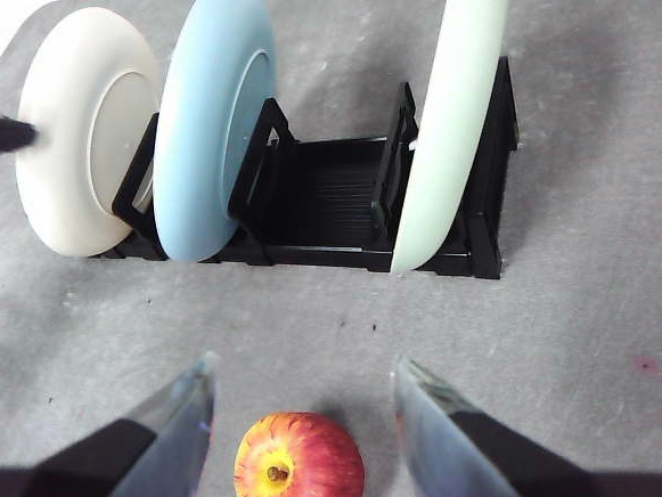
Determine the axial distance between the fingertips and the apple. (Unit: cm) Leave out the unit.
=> 10.0
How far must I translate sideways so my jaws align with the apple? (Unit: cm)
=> left by 0.4
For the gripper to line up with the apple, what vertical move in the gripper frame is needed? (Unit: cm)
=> down by 12.2
